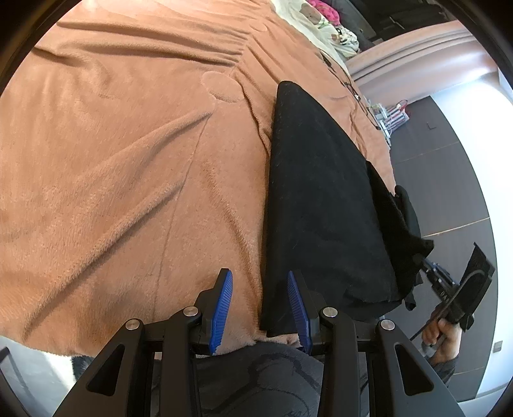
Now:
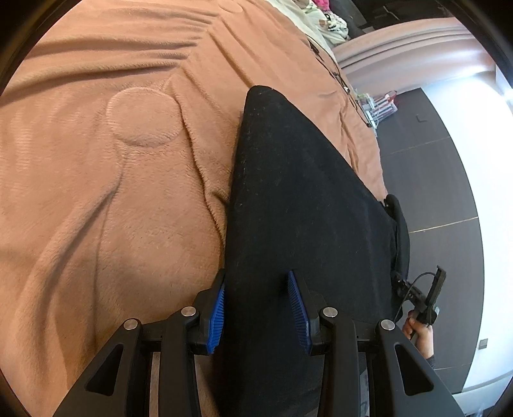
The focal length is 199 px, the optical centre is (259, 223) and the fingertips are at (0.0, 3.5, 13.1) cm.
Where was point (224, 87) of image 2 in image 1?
[264, 81]
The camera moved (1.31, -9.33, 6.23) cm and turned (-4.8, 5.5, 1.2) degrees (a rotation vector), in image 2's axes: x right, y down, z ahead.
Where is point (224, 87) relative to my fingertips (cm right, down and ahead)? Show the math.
Match in image 1: (264, 81)
Lens distortion: too large to triangulate
Depth by eye ≈ 14.5 cm
Right of the camera ≈ -3.1 cm
Down from the camera ≈ -12.2 cm
From the fingertips = (right, down, depth) - fingertips = (-3.1, -12.2, 14.5) - (0.0, 3.5, 13.1) = (-3.1, -15.7, 1.4) cm
Between the fingers? no
